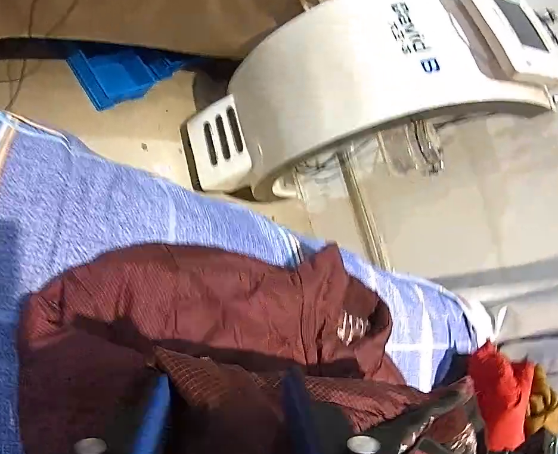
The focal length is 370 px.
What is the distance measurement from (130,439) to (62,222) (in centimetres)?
19.0

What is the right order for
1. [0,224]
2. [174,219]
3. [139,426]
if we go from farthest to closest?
1. [174,219]
2. [0,224]
3. [139,426]

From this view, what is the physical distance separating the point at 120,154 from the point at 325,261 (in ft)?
2.613

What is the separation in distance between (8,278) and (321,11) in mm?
887

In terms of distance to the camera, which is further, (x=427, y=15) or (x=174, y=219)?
(x=427, y=15)

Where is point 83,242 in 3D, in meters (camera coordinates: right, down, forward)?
(-0.135, 0.008, 0.226)

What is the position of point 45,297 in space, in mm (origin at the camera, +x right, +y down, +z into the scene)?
(-147, 42, 191)

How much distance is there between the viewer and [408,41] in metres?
0.725

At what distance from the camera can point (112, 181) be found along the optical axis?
259 millimetres

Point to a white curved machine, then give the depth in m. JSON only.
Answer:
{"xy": [378, 78], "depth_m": 0.756}

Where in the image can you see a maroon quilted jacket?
(205, 309)

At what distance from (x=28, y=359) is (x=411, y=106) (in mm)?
796

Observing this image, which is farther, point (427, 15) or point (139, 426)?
point (427, 15)

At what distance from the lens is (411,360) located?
0.555 m

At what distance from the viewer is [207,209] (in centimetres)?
32.7

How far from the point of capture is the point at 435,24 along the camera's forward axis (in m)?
0.705

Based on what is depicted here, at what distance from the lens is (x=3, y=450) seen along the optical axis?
0.140m

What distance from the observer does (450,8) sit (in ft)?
2.268

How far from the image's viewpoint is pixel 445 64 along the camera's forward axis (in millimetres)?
704
